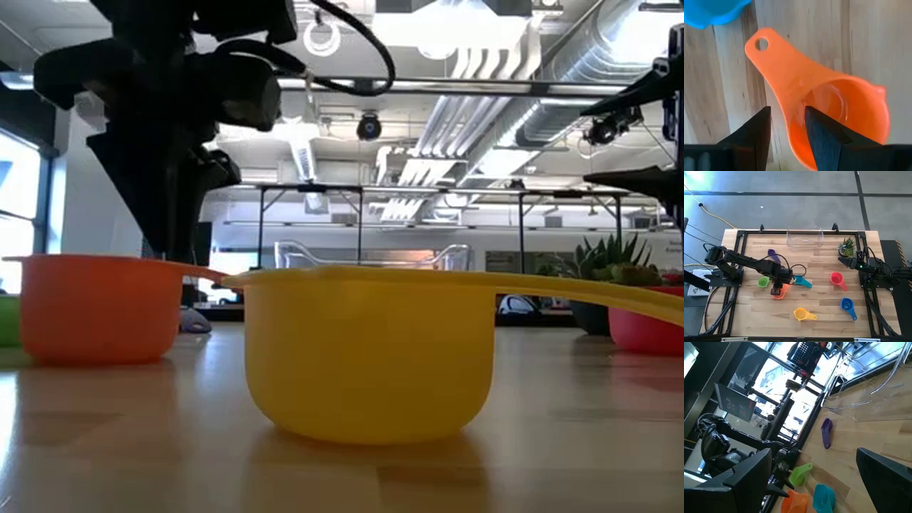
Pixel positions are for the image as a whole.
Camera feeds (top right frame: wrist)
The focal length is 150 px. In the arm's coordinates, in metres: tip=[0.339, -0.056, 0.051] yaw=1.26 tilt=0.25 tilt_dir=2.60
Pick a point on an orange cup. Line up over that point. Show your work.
Orange cup: at (837, 104)
Going straight down, the gripper lands at: (789, 111)
Offset right in the picture ≈ 0.057 m
Offset up in the picture ≈ -0.005 m, after correcting for the viewing angle (in raw pixels, the point is above the landing spot)
Picture right, in the arm's axes = (cos(yaw), sin(yaw)) = (cos(1.26), sin(1.26)) = (0.306, 0.952)
Picture up, in the arm's axes = (-sin(yaw), cos(yaw)) = (-0.952, 0.306)
Move = offset right · picture right + offset up · picture up = 0.057 · (0.306, 0.952) + (-0.005) · (-0.952, 0.306) = (0.022, 0.053) m
Target = tip + move = (0.339, -0.056) + (0.022, 0.053) = (0.361, -0.003) m
Distance to move = √(0.022² + 0.053²) = 0.057 m
Lined up to begin with (within 0.02 m)? 0.057 ≥ 0.02, so no
